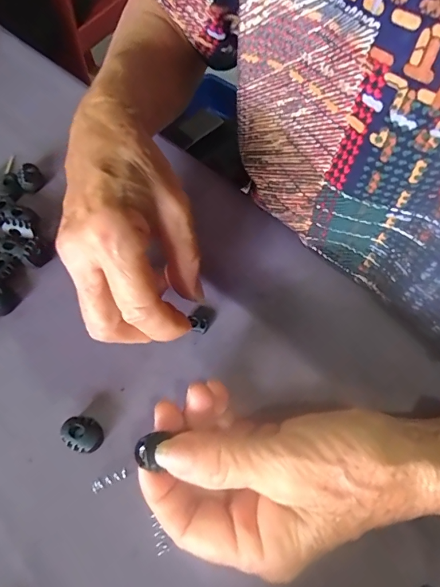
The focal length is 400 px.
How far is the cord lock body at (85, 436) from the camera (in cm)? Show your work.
Opposite edges: (60, 433), (104, 434)
Physical size ≈ 2.5 cm
Size in the image = √((104 - 60)² + (434 - 433)²) = 44 px
Depth = focal length · physical size / size in the image = 400 · 2.5 / 44 = 22.7 cm
